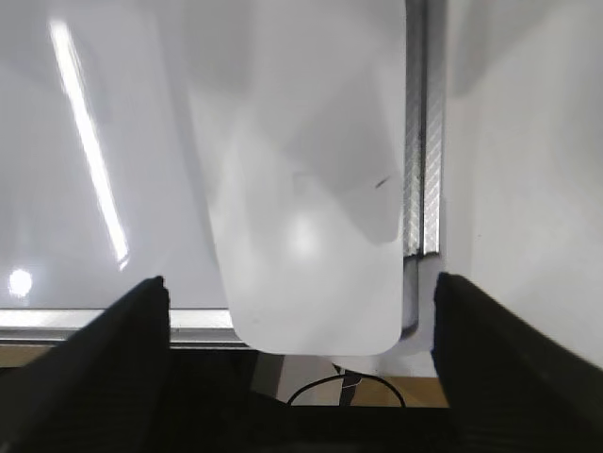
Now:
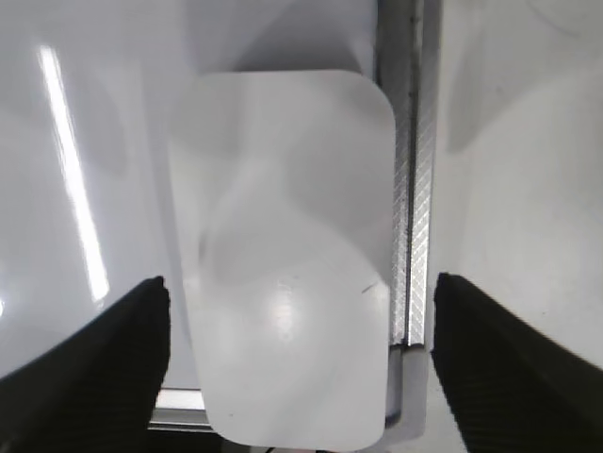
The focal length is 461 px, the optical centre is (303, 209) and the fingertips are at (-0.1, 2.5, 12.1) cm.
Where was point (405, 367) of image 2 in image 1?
[421, 276]
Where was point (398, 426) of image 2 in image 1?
[414, 336]
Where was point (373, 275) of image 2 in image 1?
[388, 168]
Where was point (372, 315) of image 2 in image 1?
[387, 211]
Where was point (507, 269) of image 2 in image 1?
[521, 176]
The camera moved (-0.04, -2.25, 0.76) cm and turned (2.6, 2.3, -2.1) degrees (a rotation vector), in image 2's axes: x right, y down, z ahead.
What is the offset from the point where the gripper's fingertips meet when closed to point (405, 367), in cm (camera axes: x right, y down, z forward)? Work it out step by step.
Match in image 1: (421, 276)
Lens distortion: small
Corrected for the turn = (421, 276) rotated by (-2.6, -2.3, 2.1) degrees = (399, 301)
Parallax in y = 301 - 367 = -66 px
Pixels from centre = 301 - 209 = 92 px
Depth = (focal length * move down - pixels from centre * move ahead) / parallax = (461 * (-2.25) - 92 * 0.76) / (-66) = (-1037.25 - 69.92) / (-66) = -1107.17 / (-66) = 16.8 cm
Right of the camera = (x - centre x) * depth / focal length = (405 - 303) * 16.8 / 461 = 3.7 cm
Down from the camera = (y - centre y) * depth / focal length = (367 - 209) * 16.8 / 461 = 5.8 cm
Offset = (right, down, depth) - fingertips = (3.7, 5.8, 16.8) - (-0.1, 2.5, 12.1) = (3.8, 3.3, 4.7) cm
Between the fingers? no
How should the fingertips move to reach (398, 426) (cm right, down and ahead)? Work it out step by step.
Match in image 1: (414, 336)
Lens distortion: small
Corrected for the turn = (414, 336) rotated by (-2.6, -2.3, 2.1) degrees = (391, 361)
Parallax in y = 361 - 426 = -65 px
Pixels from centre = 361 - 209 = 152 px
Depth = (focal length * move down - pixels from centre * move ahead) / parallax = (461 * (-2.25) - 152 * 0.76) / (-65) = (-1037.25 - 115.52) / (-65) = -1152.77 / (-65) = 17.7 cm
Right of the camera = (x - centre x) * depth / focal length = (398 - 303) * 17.7 / 461 = 3.6 cm
Down from the camera = (y - centre y) * depth / focal length = (426 - 209) * 17.7 / 461 = 8.3 cm
Offset = (right, down, depth) - fingertips = (3.6, 8.3, 17.7) - (-0.1, 2.5, 12.1) = (3.7, 5.8, 5.6) cm
Between the fingers? no
